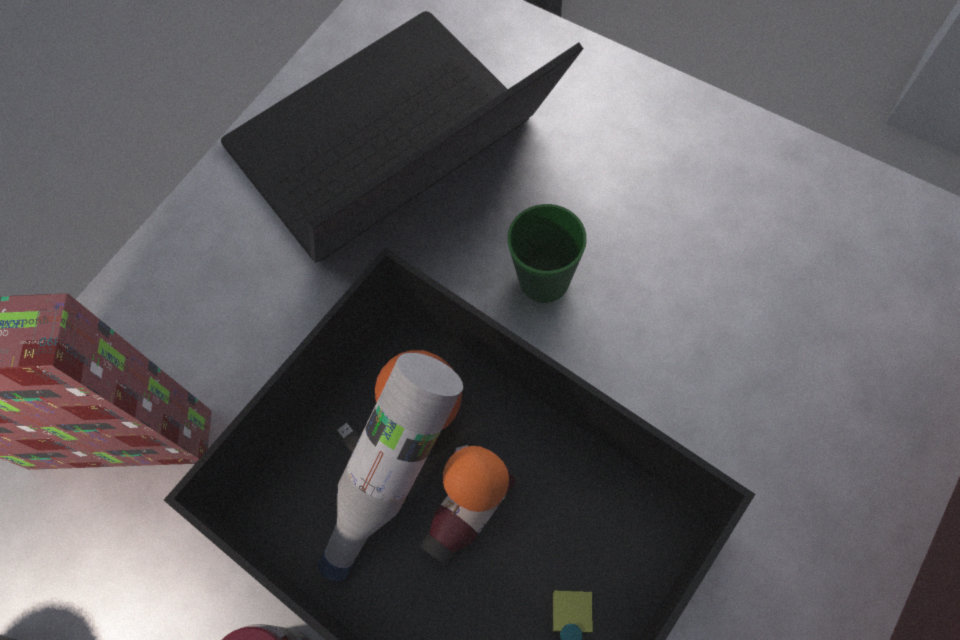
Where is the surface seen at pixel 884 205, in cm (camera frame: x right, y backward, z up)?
(45.2, -90.4, 12.8)

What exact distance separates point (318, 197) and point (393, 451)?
37.5 centimetres

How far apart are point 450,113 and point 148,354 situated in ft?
1.445

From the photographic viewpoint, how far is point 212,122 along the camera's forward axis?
207.1cm

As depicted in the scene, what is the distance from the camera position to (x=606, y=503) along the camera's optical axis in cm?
78.7

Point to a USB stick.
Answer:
(349, 437)

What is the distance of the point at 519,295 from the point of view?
88.2cm

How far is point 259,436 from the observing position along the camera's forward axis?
0.765 metres

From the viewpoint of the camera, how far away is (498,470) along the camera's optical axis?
70.9 cm

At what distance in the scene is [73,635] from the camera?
2.513ft

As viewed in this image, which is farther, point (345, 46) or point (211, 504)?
point (345, 46)

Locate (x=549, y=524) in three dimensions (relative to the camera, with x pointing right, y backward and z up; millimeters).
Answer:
(67, -782, -198)

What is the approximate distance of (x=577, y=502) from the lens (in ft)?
2.588

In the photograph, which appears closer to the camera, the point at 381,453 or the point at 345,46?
the point at 381,453

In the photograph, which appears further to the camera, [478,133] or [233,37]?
[233,37]

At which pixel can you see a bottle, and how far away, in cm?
(389, 455), 67.6 cm

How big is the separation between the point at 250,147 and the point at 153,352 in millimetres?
268

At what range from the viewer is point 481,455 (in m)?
0.711

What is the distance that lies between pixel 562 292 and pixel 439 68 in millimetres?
339
